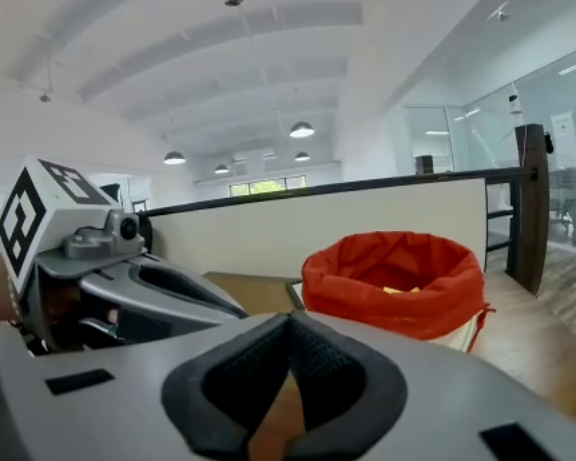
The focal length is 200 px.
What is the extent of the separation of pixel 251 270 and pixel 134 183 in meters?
6.017

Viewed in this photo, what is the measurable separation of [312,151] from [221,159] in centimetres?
286.6

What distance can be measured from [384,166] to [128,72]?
16.687ft

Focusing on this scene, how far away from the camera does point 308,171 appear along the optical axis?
580.4 centimetres

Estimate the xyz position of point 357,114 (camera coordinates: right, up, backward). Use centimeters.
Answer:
(143.7, 238.9, -362.6)

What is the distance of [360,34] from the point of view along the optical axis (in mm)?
2301

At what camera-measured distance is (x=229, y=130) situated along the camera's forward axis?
510.9 cm

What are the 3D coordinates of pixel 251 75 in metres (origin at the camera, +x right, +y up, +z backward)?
(-0.740, 3.065, -3.319)

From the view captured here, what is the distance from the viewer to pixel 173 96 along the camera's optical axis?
3503 millimetres

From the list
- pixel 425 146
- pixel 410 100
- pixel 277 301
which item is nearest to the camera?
pixel 277 301

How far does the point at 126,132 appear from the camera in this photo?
12.695 feet

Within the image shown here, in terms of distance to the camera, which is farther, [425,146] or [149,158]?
[149,158]

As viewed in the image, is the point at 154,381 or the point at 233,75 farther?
the point at 233,75

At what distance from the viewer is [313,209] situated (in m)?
0.730

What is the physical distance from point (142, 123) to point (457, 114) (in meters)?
7.131

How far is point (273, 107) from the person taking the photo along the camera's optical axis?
14.530ft

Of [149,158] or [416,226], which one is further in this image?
[149,158]

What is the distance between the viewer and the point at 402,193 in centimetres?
70.1

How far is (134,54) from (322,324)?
4423 millimetres

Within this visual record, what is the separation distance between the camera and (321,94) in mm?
4053

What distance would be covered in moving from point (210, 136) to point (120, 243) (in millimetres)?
6205

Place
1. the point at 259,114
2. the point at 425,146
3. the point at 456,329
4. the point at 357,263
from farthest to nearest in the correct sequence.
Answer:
the point at 259,114
the point at 425,146
the point at 357,263
the point at 456,329

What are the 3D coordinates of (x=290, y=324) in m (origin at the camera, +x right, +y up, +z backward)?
(0.001, -0.051, -0.106)
